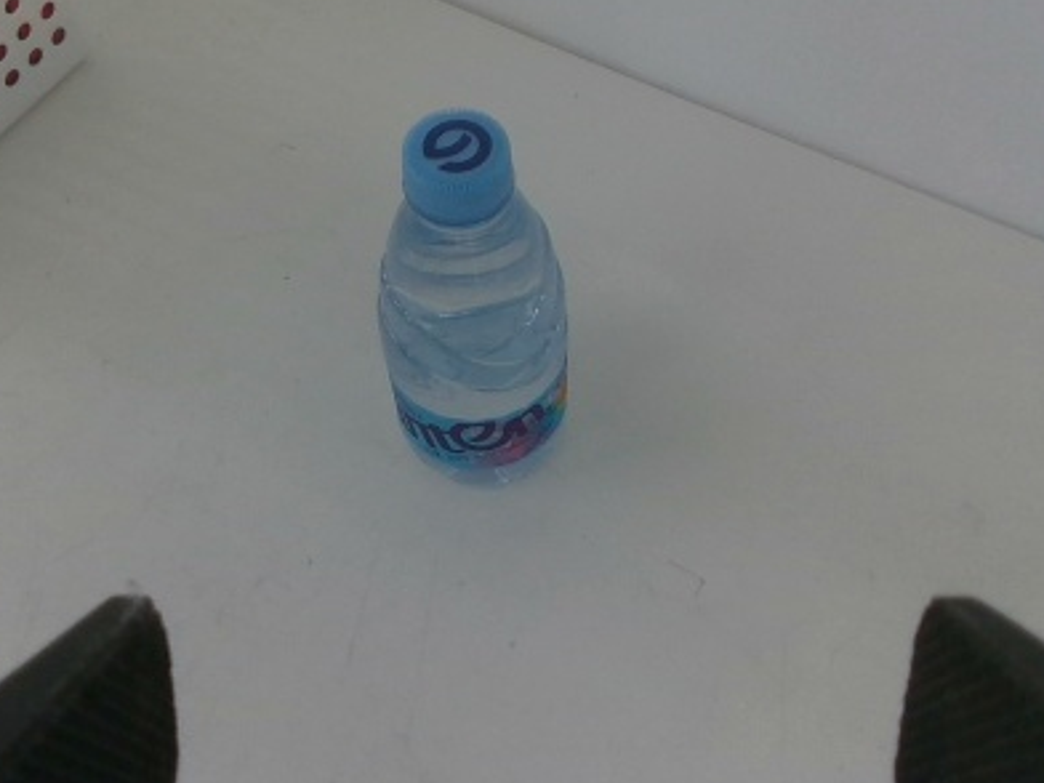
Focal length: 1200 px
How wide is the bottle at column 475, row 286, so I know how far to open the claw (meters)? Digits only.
0.059
